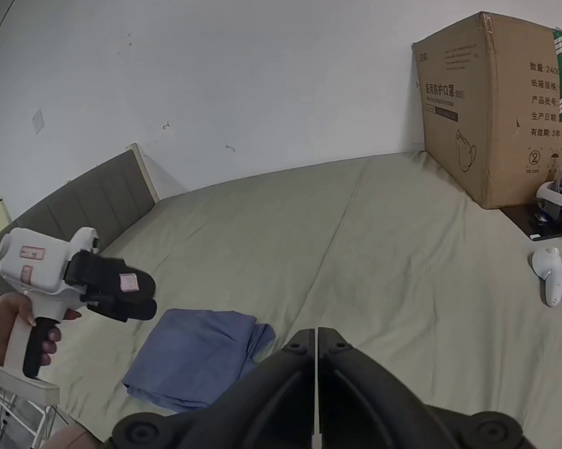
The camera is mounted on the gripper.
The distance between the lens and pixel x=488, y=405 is 17.1 centimeters.
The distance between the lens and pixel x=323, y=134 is 108.9 centimeters.
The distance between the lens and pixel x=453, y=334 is 27.8 centimeters.
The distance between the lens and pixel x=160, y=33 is 94.6 centimeters.
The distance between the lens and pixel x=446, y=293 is 34.2 centimeters.
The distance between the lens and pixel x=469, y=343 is 25.5 centimeters.
